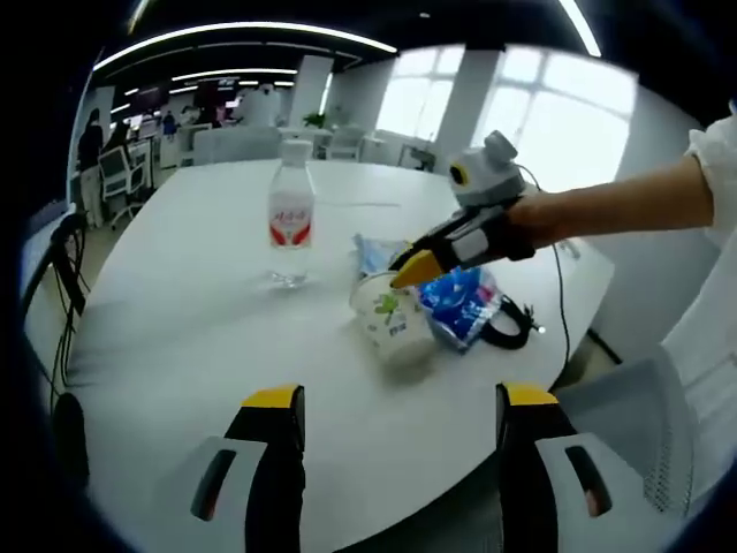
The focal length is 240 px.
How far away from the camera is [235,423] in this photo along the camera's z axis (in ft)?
0.216

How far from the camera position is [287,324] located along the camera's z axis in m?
0.250

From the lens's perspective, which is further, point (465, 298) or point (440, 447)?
point (465, 298)

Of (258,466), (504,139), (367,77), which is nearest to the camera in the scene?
(258,466)

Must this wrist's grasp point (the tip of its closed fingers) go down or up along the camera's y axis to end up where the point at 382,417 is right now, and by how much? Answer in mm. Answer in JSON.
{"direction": "down", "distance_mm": 67}

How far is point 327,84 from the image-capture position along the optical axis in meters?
4.077

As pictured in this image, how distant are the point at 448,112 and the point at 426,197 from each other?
273.6 cm

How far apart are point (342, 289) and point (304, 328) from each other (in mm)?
86

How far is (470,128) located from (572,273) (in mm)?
2645

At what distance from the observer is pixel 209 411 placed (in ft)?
0.472

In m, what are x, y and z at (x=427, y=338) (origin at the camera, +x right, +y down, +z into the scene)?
(0.033, 0.050, 0.220)

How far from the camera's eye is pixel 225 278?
0.904 ft

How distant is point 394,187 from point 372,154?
2773mm

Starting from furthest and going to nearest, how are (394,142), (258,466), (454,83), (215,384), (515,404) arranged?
(394,142), (454,83), (215,384), (515,404), (258,466)

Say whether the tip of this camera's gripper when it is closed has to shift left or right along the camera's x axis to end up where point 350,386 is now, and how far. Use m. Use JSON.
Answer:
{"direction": "left", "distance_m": 0.035}

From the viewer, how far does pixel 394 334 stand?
215 millimetres

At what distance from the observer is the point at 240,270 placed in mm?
297

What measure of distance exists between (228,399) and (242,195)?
0.529 meters

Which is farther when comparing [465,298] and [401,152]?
[401,152]

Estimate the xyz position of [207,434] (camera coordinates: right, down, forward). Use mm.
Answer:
(-149, 123, 128)

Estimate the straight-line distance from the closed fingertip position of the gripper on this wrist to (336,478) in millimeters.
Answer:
105

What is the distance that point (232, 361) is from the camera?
7.55 inches

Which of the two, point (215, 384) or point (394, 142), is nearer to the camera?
point (215, 384)

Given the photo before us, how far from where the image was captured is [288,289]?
29.4 centimetres

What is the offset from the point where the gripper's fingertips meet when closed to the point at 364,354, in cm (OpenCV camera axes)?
(-2.5, 2.2, 12.3)

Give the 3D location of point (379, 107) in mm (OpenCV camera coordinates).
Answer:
(-224, -3291, 3714)

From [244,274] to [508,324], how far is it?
1.290ft
